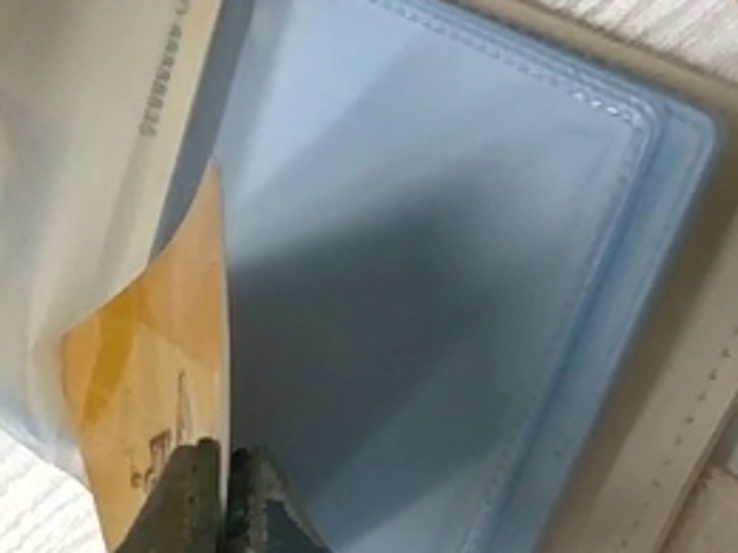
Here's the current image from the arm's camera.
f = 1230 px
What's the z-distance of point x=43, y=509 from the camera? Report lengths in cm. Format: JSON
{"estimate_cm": 22.0}
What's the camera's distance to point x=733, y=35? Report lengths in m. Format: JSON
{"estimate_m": 0.144}
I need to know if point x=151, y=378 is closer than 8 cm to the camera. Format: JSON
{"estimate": false}
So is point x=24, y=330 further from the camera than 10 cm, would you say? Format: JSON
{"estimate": true}
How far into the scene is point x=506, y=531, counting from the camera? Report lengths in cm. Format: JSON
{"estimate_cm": 16.0}
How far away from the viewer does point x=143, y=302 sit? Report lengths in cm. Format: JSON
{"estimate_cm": 17.5}
